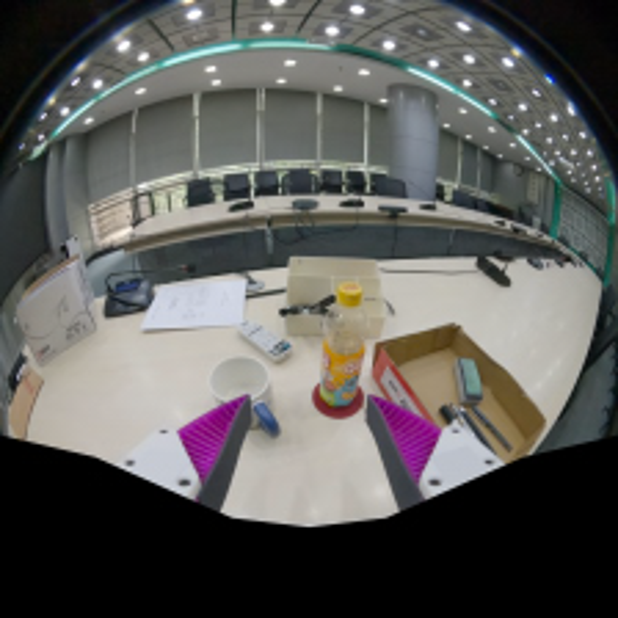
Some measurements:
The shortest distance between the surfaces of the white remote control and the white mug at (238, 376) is 6.9 cm.
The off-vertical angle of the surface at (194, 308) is 87°.
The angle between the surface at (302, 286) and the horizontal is 64°.
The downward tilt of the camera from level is 34°.
